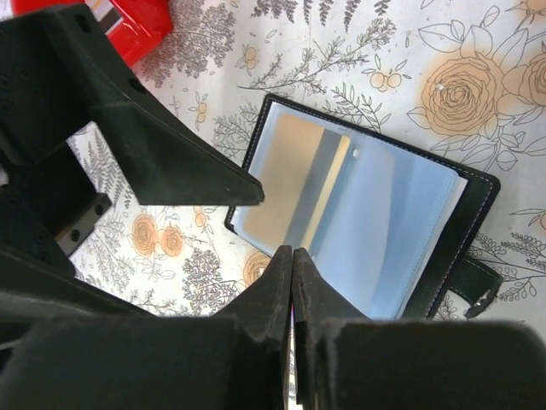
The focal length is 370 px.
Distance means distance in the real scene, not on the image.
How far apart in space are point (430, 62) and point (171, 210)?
9.26 inches

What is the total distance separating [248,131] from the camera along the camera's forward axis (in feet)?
0.906

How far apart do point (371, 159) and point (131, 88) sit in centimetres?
13.0

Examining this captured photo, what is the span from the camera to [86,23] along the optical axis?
0.172m

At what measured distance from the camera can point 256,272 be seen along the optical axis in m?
0.273

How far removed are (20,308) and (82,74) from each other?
10.5cm

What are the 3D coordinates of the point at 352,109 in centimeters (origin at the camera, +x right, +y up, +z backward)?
(4.9, 5.8, -22.5)

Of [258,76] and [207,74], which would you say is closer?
[258,76]

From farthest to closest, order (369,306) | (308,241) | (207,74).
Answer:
1. (207,74)
2. (308,241)
3. (369,306)

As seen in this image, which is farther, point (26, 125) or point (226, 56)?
point (226, 56)

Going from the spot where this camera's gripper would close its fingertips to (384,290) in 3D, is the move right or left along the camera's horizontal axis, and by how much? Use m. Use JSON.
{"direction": "right", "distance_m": 0.053}

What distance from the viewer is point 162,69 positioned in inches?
13.24

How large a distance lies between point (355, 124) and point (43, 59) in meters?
0.161

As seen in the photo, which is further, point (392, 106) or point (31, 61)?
point (392, 106)

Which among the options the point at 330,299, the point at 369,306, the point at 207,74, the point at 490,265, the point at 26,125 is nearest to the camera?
the point at 330,299

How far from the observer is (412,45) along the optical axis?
202 mm

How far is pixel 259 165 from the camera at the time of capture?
25.9cm

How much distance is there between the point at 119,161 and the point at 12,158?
4.9cm

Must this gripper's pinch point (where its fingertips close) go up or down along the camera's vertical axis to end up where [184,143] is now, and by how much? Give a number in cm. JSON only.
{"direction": "up", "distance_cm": 4.9}

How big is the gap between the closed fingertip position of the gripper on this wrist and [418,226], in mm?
80

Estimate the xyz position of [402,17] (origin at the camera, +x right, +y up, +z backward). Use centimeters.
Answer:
(7.4, 10.6, -20.5)

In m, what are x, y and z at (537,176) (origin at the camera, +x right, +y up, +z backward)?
(0.125, 0.014, -0.167)

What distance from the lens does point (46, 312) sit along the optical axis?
114mm

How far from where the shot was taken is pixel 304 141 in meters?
0.237

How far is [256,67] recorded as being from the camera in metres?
0.270

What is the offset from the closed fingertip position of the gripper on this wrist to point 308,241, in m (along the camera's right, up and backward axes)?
(0.014, -0.003, -0.082)

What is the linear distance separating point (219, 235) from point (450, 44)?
204 millimetres
